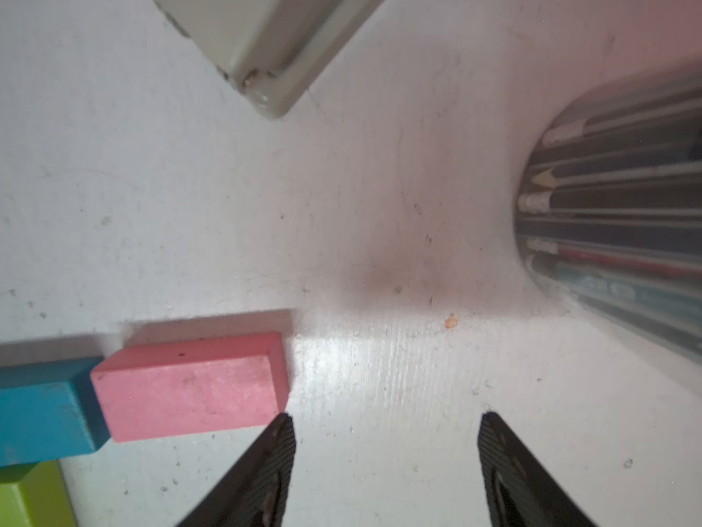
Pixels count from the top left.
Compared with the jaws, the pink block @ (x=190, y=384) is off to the left.
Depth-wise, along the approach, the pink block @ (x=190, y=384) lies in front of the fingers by 0.013 metres.
